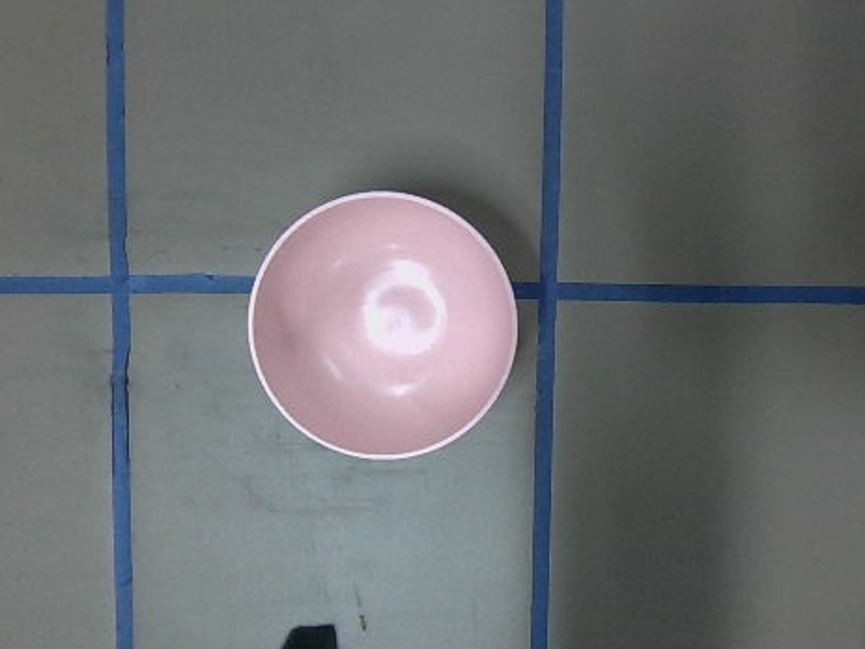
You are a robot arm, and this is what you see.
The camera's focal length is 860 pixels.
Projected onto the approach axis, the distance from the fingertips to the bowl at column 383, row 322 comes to 32.5 cm.
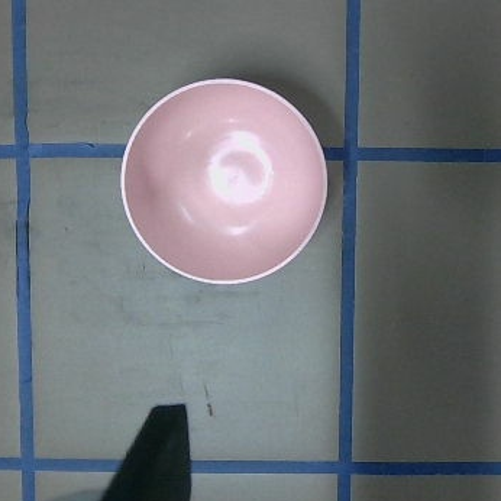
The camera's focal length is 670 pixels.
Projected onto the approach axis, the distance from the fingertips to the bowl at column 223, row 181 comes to 33.0 cm.
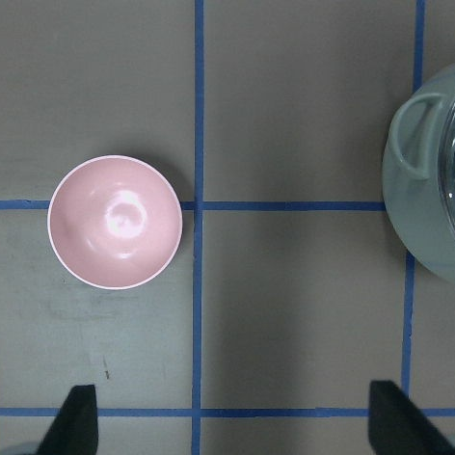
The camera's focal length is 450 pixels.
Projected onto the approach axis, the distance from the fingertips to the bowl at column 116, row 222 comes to 33.9 cm.
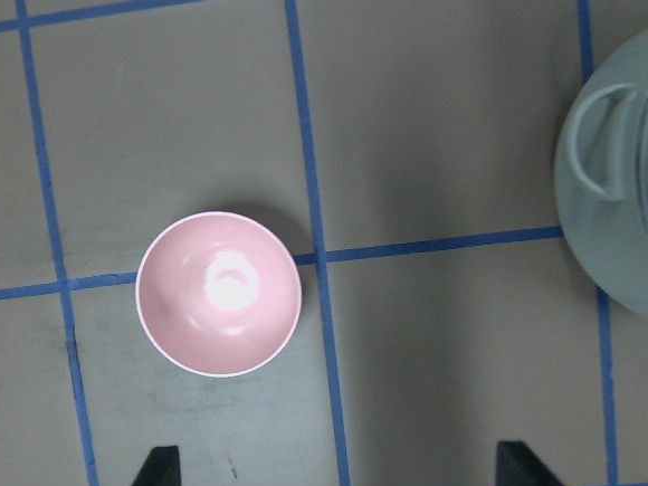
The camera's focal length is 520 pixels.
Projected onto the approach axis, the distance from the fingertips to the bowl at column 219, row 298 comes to 30.6 cm.
